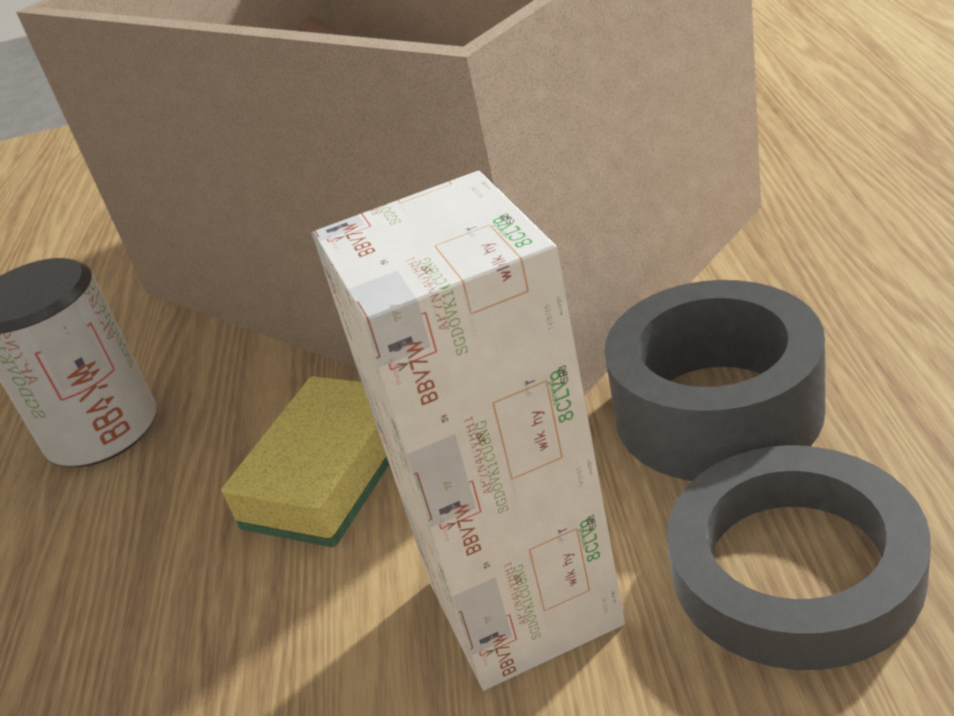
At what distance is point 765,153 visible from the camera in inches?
31.09

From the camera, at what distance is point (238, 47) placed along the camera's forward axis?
0.554 metres

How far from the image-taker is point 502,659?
0.454 metres

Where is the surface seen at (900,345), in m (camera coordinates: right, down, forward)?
(0.235, -0.007, 0.586)

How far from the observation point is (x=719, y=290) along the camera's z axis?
57.9 centimetres

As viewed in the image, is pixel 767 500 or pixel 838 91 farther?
pixel 838 91

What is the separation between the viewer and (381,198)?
1.817 ft

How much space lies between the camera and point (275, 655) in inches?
19.66

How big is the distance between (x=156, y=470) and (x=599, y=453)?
266 millimetres

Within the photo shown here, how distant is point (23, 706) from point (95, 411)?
7.12 inches

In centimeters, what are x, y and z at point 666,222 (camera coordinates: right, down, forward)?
(11.3, -8.1, 63.1)

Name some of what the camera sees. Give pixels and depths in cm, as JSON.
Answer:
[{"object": "sponge", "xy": [311, 466], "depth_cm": 55.6}, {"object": "box", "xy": [480, 417], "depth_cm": 38.1}]

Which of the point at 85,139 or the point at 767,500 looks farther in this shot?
the point at 85,139

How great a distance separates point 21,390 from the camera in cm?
61.0

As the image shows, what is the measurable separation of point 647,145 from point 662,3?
7.5 centimetres

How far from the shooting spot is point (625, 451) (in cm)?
56.3

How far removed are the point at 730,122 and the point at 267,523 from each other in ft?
1.223

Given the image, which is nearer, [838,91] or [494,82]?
[494,82]
